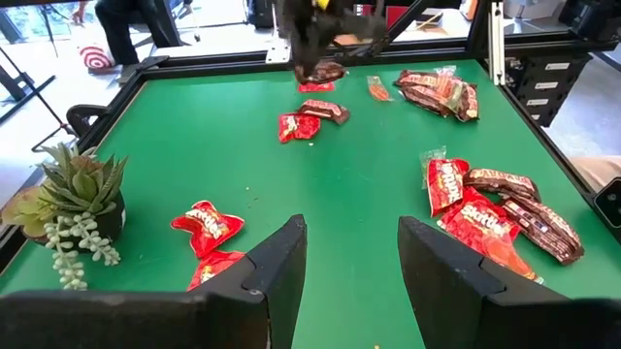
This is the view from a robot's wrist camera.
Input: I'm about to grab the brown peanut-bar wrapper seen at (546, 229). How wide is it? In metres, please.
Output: 0.039
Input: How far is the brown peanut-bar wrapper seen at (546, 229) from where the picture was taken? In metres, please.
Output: 0.340
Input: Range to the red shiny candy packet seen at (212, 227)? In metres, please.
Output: 0.370
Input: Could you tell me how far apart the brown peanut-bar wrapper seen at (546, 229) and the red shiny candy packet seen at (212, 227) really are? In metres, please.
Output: 0.376
